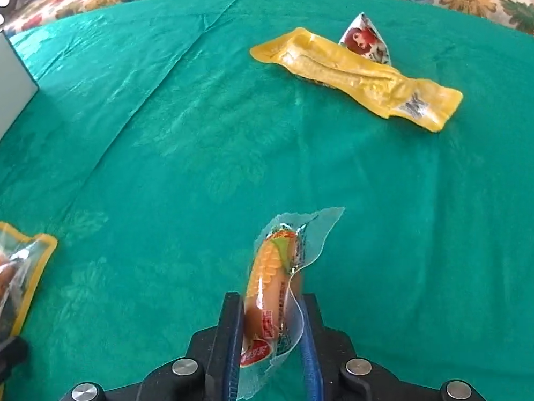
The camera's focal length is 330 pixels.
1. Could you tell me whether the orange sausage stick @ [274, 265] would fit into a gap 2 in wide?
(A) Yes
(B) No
A
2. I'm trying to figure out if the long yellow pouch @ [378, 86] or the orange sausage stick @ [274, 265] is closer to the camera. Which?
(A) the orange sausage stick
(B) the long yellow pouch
A
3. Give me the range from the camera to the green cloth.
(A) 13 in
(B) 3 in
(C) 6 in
C
